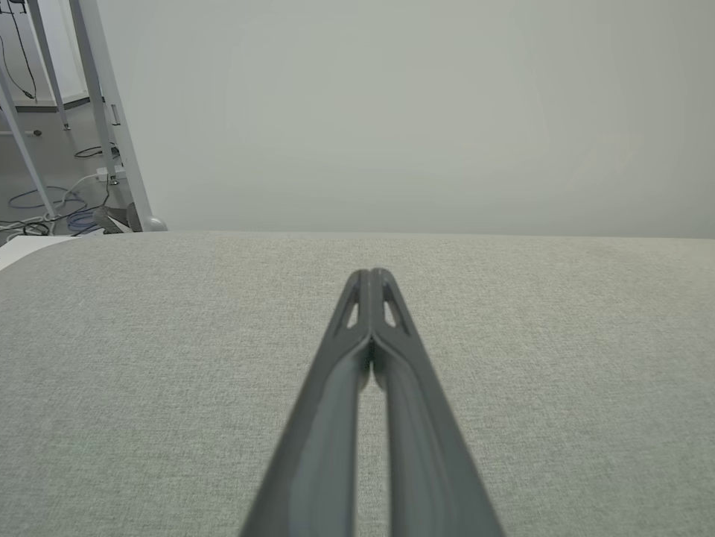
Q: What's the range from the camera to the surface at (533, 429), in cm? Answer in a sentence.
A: The surface at (533, 429) has a depth from the camera of 23.7 centimeters.
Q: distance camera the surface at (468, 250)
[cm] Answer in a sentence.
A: The camera is separated from the surface at (468, 250) by 43.6 centimeters.
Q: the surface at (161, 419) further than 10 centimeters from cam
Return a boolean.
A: true
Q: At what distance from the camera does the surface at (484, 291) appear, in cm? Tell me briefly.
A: The surface at (484, 291) is at a depth of 35.6 centimeters.
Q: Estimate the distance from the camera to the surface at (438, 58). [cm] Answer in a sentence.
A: The picture puts the surface at (438, 58) at a depth of 54.7 centimeters.
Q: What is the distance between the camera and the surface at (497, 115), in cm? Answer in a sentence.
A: Seen from the camera, the surface at (497, 115) lies at a depth of 59.1 centimeters.
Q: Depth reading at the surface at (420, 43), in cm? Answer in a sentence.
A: From where the picture was taken, the surface at (420, 43) is about 53.6 centimeters away.
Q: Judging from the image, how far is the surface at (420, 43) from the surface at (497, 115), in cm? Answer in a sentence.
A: Measured point to point, the surface at (420, 43) and the surface at (497, 115) are 17.2 centimeters apart.
